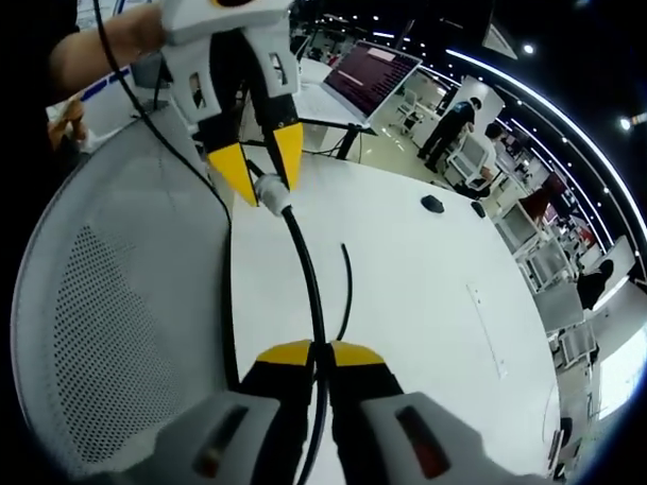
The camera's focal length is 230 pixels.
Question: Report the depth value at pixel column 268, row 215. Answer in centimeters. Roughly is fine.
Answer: 42 centimeters

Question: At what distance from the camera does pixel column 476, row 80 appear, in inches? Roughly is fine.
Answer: 135 inches

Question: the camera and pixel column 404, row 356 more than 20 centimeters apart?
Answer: yes

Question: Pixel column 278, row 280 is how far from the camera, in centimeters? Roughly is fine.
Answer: 34 centimeters

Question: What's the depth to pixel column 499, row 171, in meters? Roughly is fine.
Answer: 2.46 meters

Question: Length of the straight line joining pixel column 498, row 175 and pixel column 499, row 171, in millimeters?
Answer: 115 millimeters

